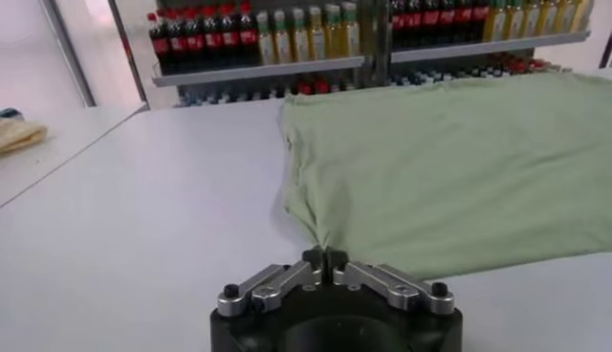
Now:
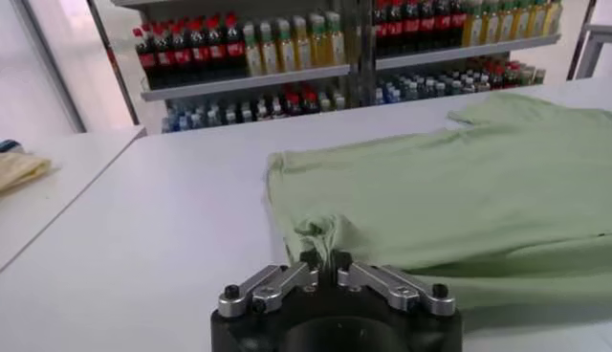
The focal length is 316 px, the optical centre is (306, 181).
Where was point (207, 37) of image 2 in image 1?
[221, 24]
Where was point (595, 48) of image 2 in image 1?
out of view
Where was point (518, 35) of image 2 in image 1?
[544, 31]
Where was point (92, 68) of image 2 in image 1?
[108, 55]
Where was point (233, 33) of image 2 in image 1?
[247, 21]
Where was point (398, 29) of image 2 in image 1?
[416, 20]
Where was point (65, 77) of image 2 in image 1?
[82, 63]
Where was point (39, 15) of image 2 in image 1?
[60, 1]
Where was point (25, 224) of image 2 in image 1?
[10, 185]
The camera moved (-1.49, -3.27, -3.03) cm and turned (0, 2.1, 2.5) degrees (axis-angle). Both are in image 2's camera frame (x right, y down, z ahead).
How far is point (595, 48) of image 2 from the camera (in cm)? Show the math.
Same point in image 1: out of view, so can't triangulate
Depth: about 126.4 cm
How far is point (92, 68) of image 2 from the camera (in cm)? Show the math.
Same point in image 1: (108, 55)
Lens distortion: small
Without the rotation = (108, 55) rotated by (0, -2.1, -2.5) degrees = (86, 61)
Shift in y = 61 - 68 = -7 px, too small to triangulate
Depth: about 190.3 cm
